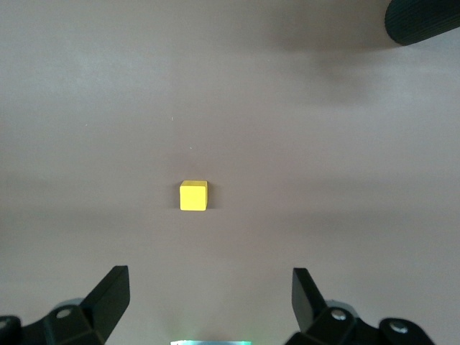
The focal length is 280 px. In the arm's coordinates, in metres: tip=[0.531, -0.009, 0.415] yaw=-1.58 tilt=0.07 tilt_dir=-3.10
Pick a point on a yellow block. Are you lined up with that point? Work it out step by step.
Yellow block: at (194, 190)
Where the gripper would land: (223, 165)
Offset right in the image ≈ -0.057 m
Offset up in the image ≈ -0.042 m
Image right, in the arm's axes = (cos(yaw), sin(yaw)) = (cos(-1.58), sin(-1.58)) = (-0.009, -1.000)
Image up, in the arm's axes = (-sin(yaw), cos(yaw)) = (1.000, -0.009)
Move = offset right * image right + offset up * image up = -0.057 * (-0.009, -1.000) + (-0.042) * (1.000, -0.009) = (-0.041, 0.057) m
Goal = tip + move = (0.531, -0.009) + (-0.041, 0.057) = (0.490, 0.048) m
Distance to move = sqrt((-0.041)^2 + 0.057^2) = 0.070 m
Lined up (within 0.02 m)? 0.070 >= 0.02, so no
